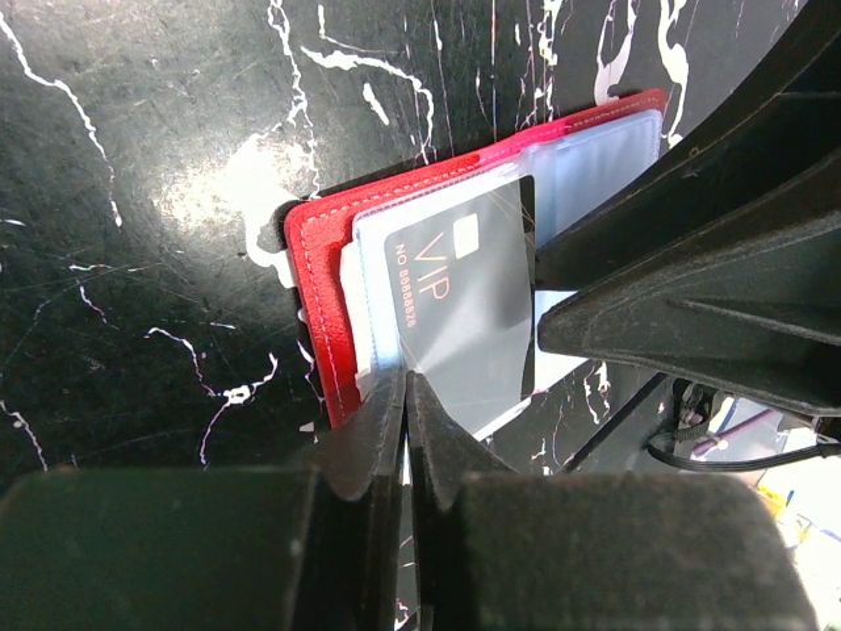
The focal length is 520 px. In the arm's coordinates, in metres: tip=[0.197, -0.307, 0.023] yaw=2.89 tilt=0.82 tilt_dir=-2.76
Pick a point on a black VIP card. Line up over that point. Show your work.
Black VIP card: pixel (460, 263)
Spot straight below the gripper: (384, 370)
Offset right in the image: about 0.019 m
Offset up in the image: about 0.033 m
Image right, in the arm's axes = (cos(yaw), sin(yaw)) = (cos(2.89), sin(2.89)) = (-0.969, 0.249)
Image up, in the arm's axes = (-sin(yaw), cos(yaw)) = (-0.249, -0.969)
Move = offset right * image right + offset up * image up = 0.019 * (-0.969, 0.249) + 0.033 * (-0.249, -0.969) = (-0.027, -0.027) m
Target = tip + move = (0.197, -0.307) + (-0.027, -0.027) = (0.170, -0.334) m
Distance to move = sqrt((-0.027)^2 + (-0.027)^2) = 0.038 m
Already lined up (within 0.02 m)? 0.038 >= 0.02, so no
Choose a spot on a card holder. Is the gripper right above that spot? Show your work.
Card holder: pixel (319, 224)
Spot straight below the gripper: (384, 370)
Offset right in the image: about -0.022 m
Offset up in the image: about 0.049 m
Image right, in the arm's axes = (cos(yaw), sin(yaw)) = (cos(2.89), sin(2.89)) = (-0.969, 0.249)
Image up, in the arm's axes = (-sin(yaw), cos(yaw)) = (-0.249, -0.969)
Move = offset right * image right + offset up * image up = -0.022 * (-0.969, 0.249) + 0.049 * (-0.249, -0.969) = (0.009, -0.053) m
Target = tip + move = (0.197, -0.307) + (0.009, -0.053) = (0.206, -0.360) m
Distance to move = sqrt(0.009^2 + (-0.053)^2) = 0.054 m
Lined up (within 0.02 m)? 0.054 >= 0.02, so no
